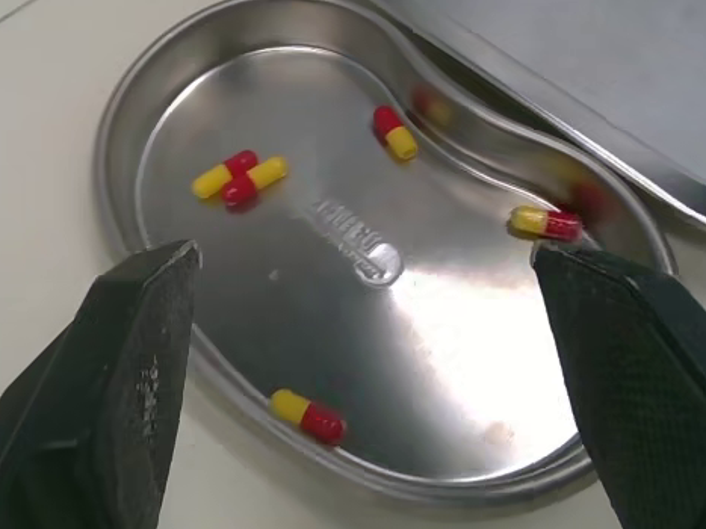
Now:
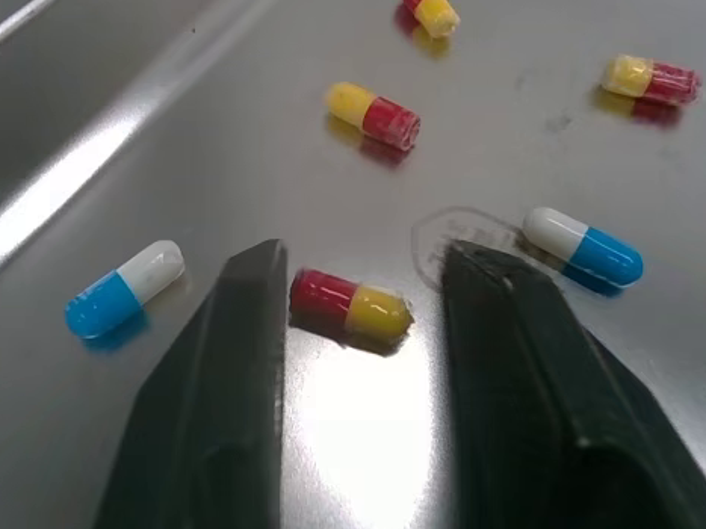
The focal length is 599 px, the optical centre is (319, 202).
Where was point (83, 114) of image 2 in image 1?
out of view
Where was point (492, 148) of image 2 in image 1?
out of view
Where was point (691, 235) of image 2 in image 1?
out of view
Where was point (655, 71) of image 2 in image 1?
out of view
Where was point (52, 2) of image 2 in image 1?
out of view
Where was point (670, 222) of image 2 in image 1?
out of view
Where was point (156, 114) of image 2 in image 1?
out of view
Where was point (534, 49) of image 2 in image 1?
out of view
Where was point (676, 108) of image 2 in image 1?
out of view
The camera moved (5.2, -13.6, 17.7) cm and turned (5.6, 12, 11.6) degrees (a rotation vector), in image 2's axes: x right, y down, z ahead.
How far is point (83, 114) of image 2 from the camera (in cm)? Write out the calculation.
In image 1: out of view, so can't triangulate
Depth ≈ 11.5 cm
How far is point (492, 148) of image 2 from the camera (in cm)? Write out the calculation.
In image 1: out of view, so can't triangulate
Depth ≈ 12.0 cm
